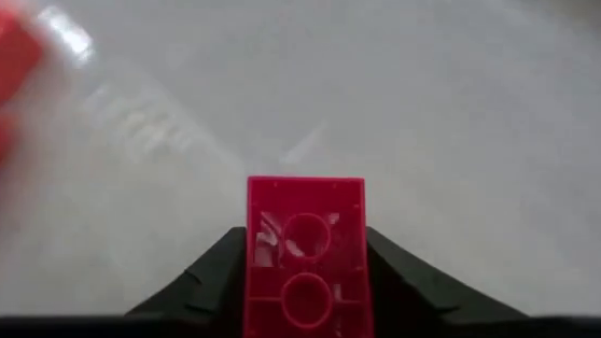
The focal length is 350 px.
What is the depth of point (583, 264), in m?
0.108
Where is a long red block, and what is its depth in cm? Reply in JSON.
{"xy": [308, 335], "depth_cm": 7.7}
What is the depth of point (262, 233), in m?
0.085
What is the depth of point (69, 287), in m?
0.115
